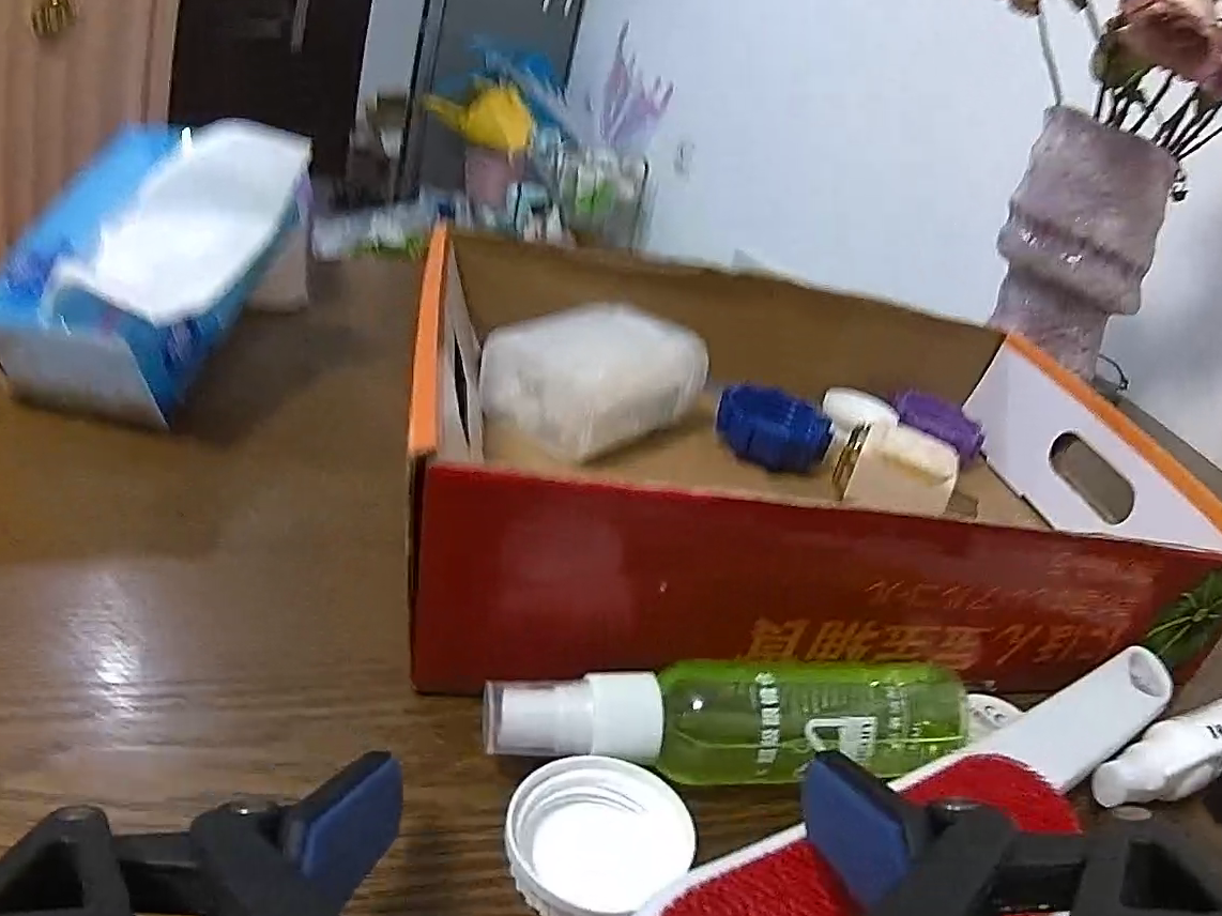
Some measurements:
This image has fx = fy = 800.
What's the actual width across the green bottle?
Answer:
3.0 cm
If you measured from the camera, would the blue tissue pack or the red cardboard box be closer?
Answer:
the red cardboard box
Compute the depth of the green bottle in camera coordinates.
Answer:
18.3 cm
